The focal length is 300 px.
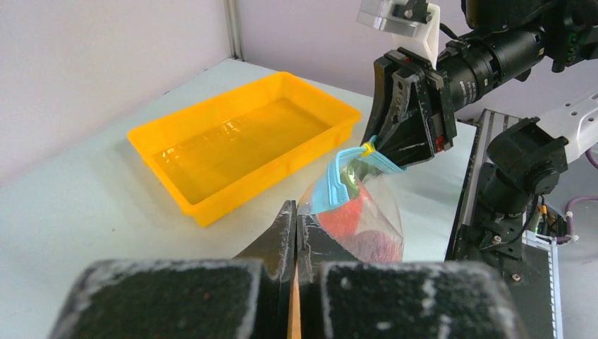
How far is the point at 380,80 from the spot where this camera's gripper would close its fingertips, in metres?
0.197

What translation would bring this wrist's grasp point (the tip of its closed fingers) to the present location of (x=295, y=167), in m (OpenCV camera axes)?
(-0.008, -0.023, 0.402)

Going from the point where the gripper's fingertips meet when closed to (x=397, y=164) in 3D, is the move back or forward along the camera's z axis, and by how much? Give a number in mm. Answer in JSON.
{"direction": "forward", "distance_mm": 169}

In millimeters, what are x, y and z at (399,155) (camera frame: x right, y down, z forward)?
(101, -15, 313)

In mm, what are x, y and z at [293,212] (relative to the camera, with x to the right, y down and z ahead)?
(-3, 18, 127)

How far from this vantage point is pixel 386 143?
0.301 m

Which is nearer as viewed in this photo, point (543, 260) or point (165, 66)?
point (543, 260)

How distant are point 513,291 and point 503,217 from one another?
12.1 centimetres

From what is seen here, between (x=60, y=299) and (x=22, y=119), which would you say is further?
(x=22, y=119)

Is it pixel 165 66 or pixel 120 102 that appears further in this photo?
pixel 165 66

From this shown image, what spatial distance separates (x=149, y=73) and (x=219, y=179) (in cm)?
37.7

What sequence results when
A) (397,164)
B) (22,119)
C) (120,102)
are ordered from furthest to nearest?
1. (120,102)
2. (22,119)
3. (397,164)

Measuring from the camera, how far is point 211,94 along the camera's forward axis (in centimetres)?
76.7

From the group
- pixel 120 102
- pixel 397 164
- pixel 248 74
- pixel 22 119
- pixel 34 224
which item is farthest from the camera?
pixel 248 74

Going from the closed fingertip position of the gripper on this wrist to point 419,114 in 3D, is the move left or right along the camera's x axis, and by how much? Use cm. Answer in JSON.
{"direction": "right", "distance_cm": 11.1}

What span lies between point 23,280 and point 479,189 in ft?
2.275

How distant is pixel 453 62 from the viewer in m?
0.280

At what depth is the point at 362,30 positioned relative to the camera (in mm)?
738

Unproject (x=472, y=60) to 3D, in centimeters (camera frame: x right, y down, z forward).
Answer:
(15.7, -10.0, 27.5)

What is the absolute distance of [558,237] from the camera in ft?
1.492

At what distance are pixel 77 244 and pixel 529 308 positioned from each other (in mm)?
626

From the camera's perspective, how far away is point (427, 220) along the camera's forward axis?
0.482 m

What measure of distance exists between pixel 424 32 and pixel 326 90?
0.542m

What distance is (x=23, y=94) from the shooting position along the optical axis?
52.4 cm

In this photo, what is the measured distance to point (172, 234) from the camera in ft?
1.508

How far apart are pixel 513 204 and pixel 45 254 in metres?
0.694

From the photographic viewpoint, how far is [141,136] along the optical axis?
560 mm
